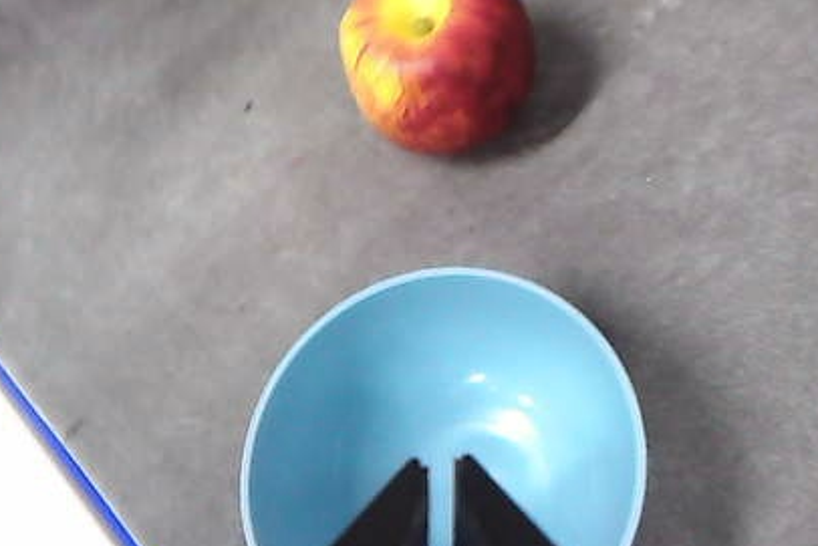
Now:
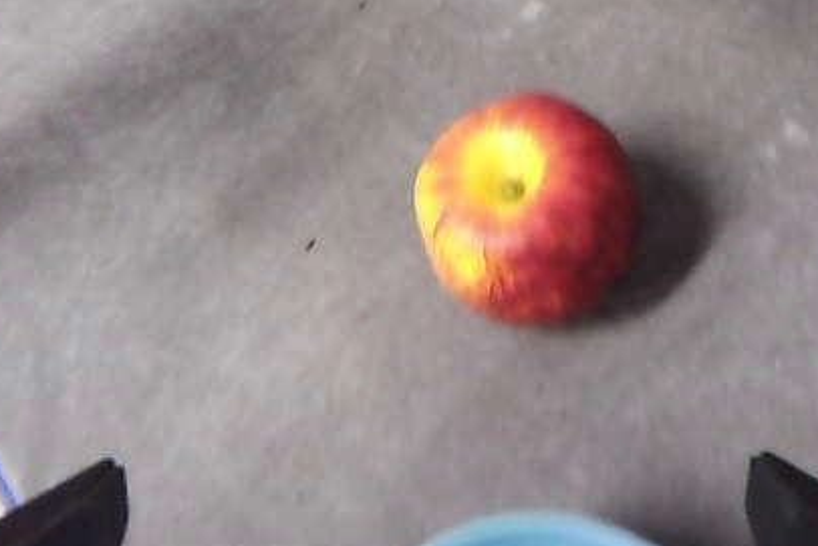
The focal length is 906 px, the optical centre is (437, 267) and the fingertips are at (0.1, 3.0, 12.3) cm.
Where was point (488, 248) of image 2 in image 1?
[402, 71]
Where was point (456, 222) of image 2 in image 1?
[375, 51]
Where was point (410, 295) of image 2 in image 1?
[338, 143]
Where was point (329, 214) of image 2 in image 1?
[265, 81]
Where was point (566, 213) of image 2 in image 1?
[468, 38]
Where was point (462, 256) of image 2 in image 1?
[380, 79]
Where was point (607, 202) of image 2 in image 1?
[504, 33]
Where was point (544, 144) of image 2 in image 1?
out of view
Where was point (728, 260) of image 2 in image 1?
[610, 101]
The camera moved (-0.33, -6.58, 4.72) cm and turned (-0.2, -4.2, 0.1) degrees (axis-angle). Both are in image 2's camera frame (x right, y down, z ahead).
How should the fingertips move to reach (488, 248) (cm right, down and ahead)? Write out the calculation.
Same point in image 1: (402, 71)
Lens distortion: small
Corrected for the turn = (402, 71) rotated by (0.2, 4.2, -0.1) degrees = (468, 68)
Disparity in y = 68 - 248 = -180 px
Pixels from centre = 68 - 267 = -199 px
Depth = (focal length * move down - pixels from centre * move ahead) / disparity = (906 * (-6.58) - (-199) * 4.72) / (-180) = (-5961.48 - (-939.28)) / (-180) = -5022.2 / (-180) = 27.9 cm
Right of the camera = (x - centre x) * depth / focal length = (488 - 437) * 27.9 / 906 = 1.6 cm
Down from the camera = (y - centre y) * depth / focal length = (248 - 267) * 27.9 / 906 = -0.6 cm
Offset = (right, down, depth) - fingertips = (1.6, -0.6, 27.9) - (0.1, 3.0, 12.3) = (1.5, -3.6, 15.6) cm
Between the fingers? no
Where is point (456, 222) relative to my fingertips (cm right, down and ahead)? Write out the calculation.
Same point in image 1: (375, 51)
Lens distortion: small
Corrected for the turn = (375, 51) rotated by (0.2, 4.2, -0.1) degrees = (441, 48)
Disparity in y = 48 - 222 = -174 px
Pixels from centre = 48 - 267 = -219 px
Depth = (focal length * move down - pixels from centre * move ahead) / disparity = (906 * (-6.58) - (-219) * 4.72) / (-174) = (-5961.48 - (-1033.68)) / (-174) = -4927.8 / (-174) = 28.3 cm
Right of the camera = (x - centre x) * depth / focal length = (456 - 437) * 28.3 / 906 = 0.6 cm
Down from the camera = (y - centre y) * depth / focal length = (222 - 267) * 28.3 / 906 = -1.4 cm
Offset = (right, down, depth) - fingertips = (0.6, -1.4, 28.3) - (0.1, 3.0, 12.3) = (0.5, -4.4, 16.0) cm
Between the fingers? no
